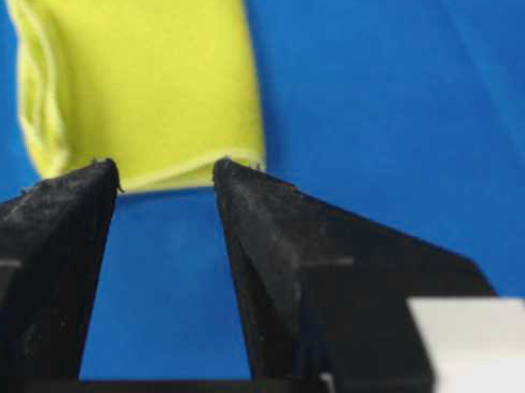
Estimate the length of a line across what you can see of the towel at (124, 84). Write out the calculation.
Actual size ≈ 14.0 cm
Endpoints: (18, 93), (256, 73)
Apparent size = √((256 - 18)² + (93 - 73)²) = 239 px
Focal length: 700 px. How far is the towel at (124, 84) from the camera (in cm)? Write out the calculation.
Distance = focal length · actual size / apparent size = 700 · 14.0 / 239 = 41.0 cm
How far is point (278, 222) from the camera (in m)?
0.106
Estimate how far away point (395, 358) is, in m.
0.078
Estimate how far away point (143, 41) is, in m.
0.426
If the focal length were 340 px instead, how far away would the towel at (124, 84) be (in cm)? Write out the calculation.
Distance = focal length · actual size / apparent size = 340 · 14.0 / 239 = 19.9 cm
